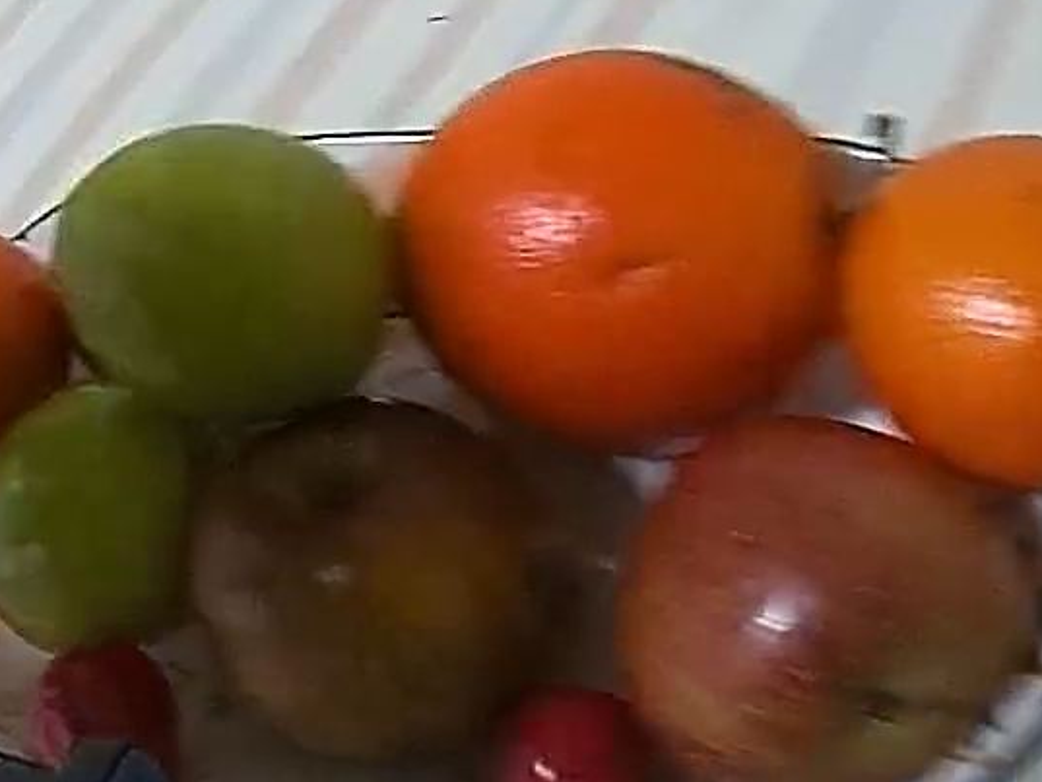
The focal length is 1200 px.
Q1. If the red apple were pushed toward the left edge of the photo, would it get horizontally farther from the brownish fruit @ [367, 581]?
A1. no

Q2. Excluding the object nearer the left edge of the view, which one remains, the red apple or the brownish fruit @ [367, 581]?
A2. the red apple

